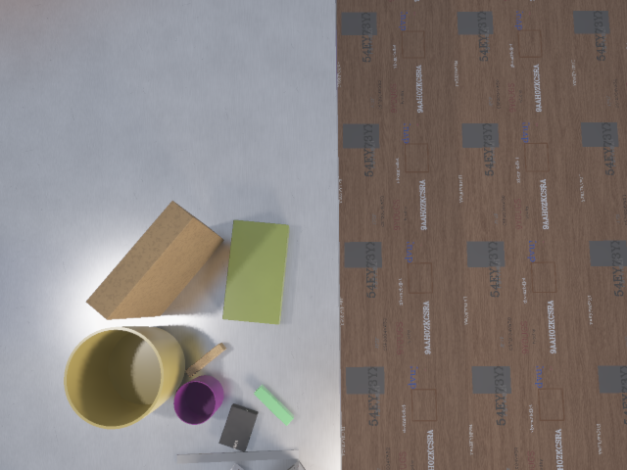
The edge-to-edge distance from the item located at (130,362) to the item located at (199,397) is 0.8 cm.
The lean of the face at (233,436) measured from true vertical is 90°.
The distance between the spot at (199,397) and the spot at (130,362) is 11.6 cm.
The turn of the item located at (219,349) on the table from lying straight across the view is 39°.
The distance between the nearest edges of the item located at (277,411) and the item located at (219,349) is 7.5 cm.
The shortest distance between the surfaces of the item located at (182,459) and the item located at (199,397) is 5.5 cm.
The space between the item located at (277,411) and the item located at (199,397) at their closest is 4.6 cm.
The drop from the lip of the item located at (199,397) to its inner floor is 6.1 cm.
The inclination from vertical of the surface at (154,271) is 1°.
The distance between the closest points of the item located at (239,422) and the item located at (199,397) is 1.6 cm.
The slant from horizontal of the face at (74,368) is 89°.
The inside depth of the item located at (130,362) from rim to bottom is 13.1 cm.
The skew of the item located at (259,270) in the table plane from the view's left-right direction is 85°.
